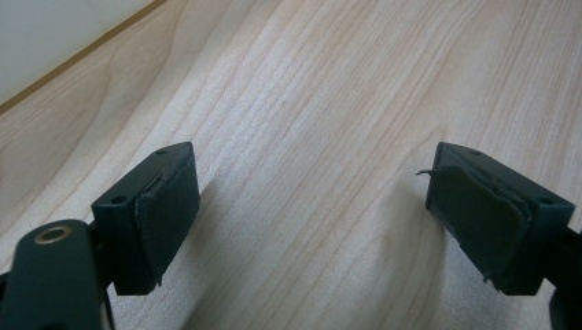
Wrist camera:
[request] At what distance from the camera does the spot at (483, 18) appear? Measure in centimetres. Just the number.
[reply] 13.9
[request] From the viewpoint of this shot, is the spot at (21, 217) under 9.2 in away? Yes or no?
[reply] yes
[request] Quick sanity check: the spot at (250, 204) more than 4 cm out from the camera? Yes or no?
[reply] yes
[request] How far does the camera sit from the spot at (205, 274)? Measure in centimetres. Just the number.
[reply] 9.2
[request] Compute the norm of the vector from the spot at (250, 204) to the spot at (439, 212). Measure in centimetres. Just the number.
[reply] 6.1
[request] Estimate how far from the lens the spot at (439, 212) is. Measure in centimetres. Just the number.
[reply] 9.4
